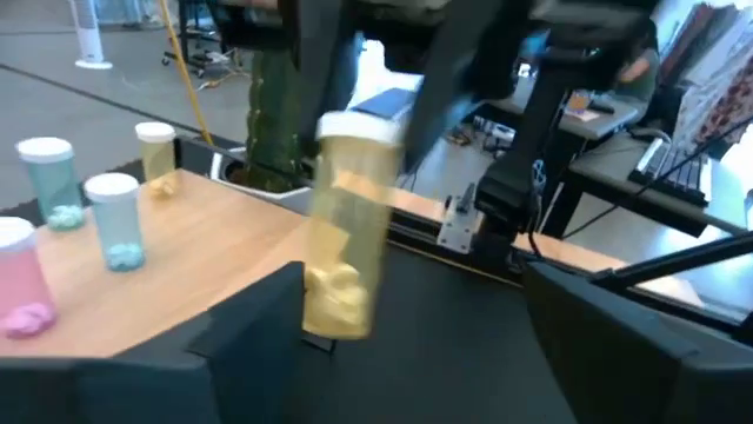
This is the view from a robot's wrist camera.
Estimate the distance that separates the pink bottle at (27,306) and the yellowish bottle at (155,133). [centimeters] About 15.7 centimetres
Sanity check: how long is the yellowish bottle at (155,133) really in centimeters? About 6.4 centimetres
I'd like the distance from the camera to the pink bottle at (27,306). [centimeters] About 19.5 centimetres
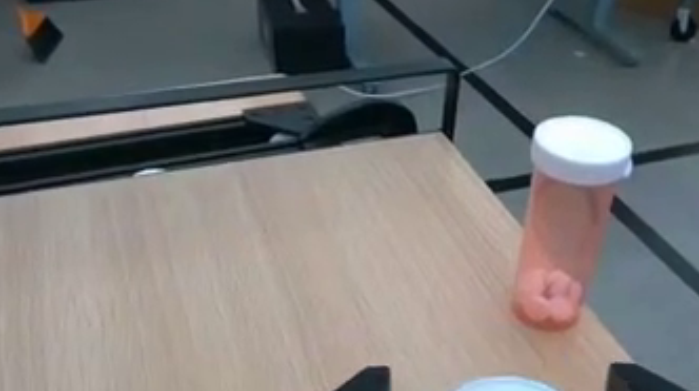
Sanity check: how long is the pink medicine bottle at (582,146) really in centimeters? About 6.4 centimetres
I'd like the distance from the camera to the pink medicine bottle at (582,146). [centimeters] About 18.1 centimetres
